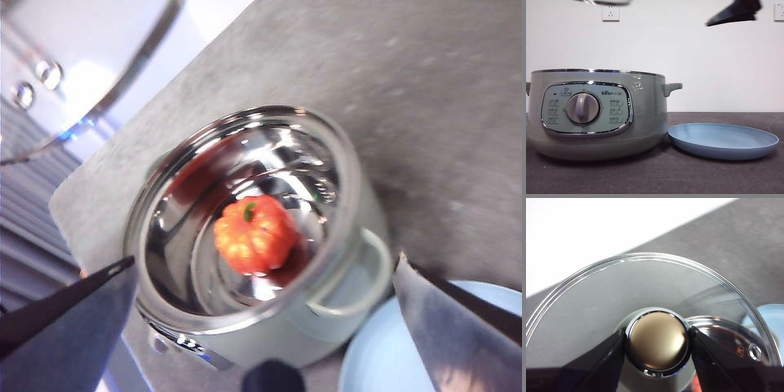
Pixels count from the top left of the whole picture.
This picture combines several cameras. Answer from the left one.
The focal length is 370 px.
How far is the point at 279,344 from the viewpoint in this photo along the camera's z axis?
0.920ft

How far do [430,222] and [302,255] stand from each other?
0.139m

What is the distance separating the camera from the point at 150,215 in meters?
0.385

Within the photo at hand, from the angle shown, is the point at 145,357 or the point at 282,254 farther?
the point at 282,254

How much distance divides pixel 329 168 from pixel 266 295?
14.1 centimetres

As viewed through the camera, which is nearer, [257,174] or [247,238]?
[247,238]

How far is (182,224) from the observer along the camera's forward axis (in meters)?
0.418

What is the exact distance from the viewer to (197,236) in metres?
0.435

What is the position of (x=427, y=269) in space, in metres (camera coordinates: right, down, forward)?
(0.151, 0.070, 0.349)

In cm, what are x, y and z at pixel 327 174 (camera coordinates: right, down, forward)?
(6.1, -2.1, 37.1)

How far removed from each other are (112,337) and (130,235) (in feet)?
0.931

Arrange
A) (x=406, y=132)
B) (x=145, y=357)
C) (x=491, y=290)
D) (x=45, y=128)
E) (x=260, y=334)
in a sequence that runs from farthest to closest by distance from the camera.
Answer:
(x=45, y=128) > (x=406, y=132) > (x=491, y=290) > (x=260, y=334) > (x=145, y=357)

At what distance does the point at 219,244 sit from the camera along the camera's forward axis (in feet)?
1.179

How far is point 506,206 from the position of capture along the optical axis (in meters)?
0.364

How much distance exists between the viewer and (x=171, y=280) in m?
0.374

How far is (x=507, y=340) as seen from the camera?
0.213 ft

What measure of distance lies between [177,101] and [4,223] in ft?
3.198
